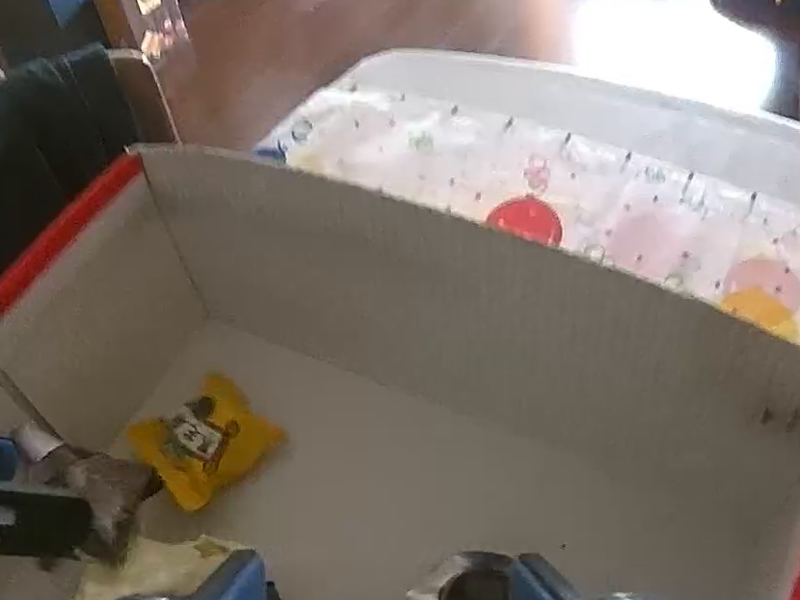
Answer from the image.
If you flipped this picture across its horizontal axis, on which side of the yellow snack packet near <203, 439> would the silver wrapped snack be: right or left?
Right
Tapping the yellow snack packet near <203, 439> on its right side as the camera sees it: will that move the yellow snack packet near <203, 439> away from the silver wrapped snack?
Yes
